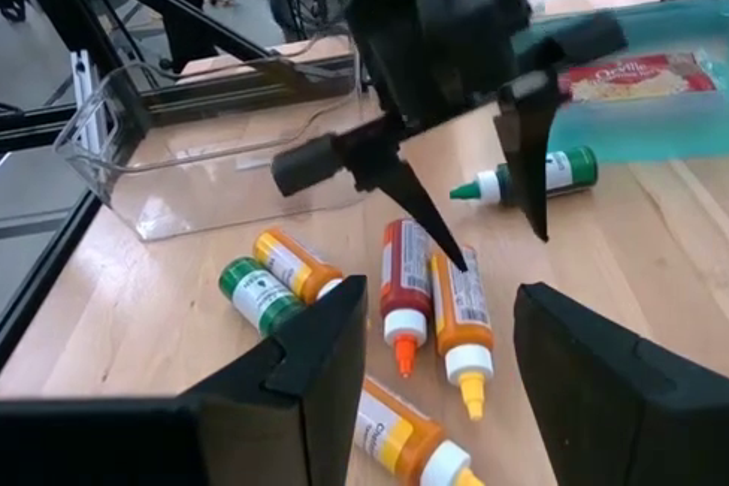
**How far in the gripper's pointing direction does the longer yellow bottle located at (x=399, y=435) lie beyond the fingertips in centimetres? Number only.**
9.9

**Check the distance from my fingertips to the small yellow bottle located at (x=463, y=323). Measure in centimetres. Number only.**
19.4

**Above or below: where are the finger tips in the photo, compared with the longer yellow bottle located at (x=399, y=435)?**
above

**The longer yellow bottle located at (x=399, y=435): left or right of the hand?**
left

